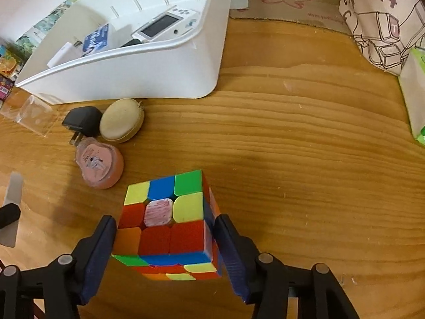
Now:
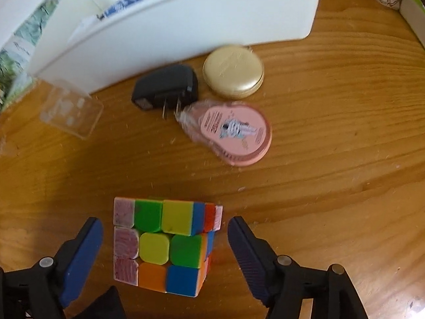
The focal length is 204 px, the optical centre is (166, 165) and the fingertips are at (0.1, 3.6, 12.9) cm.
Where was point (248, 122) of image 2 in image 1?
[103, 160]
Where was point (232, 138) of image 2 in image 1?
[91, 168]
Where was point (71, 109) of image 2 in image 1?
[40, 114]
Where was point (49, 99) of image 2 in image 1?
[26, 104]
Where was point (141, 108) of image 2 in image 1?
[69, 129]
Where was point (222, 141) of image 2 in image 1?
[86, 169]
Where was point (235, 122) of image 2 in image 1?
[96, 158]
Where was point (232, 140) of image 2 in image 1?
[91, 169]
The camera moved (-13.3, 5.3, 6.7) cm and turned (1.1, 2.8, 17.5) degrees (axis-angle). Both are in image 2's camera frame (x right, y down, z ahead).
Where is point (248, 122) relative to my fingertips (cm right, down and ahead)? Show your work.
Match in image 1: (103, 160)
Lens distortion: small
With the camera's turn undone = (103, 160) rotated by (-1.1, -2.8, -17.5) degrees = (94, 185)
Shift in x = 94 - 248 = -154 px
Pixels from centre = 94 - 166 = -72 px
Depth = (focal length · move right - pixels from centre · move ahead) / shift = (204 · (-13.3) - (-72) · 6.7) / (-154) = (-2713.2 - (-482.4)) / (-154) = -2230.8 / (-154) = 14.5 cm
Right of the camera ≈ 6.3 cm
Down from the camera ≈ -3.3 cm
From the fingertips = (right, down, depth) - fingertips = (6.3, -3.3, 14.5) - (0.1, 3.6, 12.9) = (6.2, -6.9, 1.6) cm
Between the fingers? no
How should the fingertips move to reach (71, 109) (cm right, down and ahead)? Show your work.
Match in image 1: (40, 114)
Lens distortion: too large to triangulate
Depth by eye ≈ 18.9 cm
Right of the camera ≈ -9.8 cm
Down from the camera ≈ -5.8 cm
From the fingertips = (right, down, depth) - fingertips = (-9.8, -5.8, 18.9) - (0.1, 3.6, 12.9) = (-9.9, -9.4, 6.0) cm
Between the fingers? no
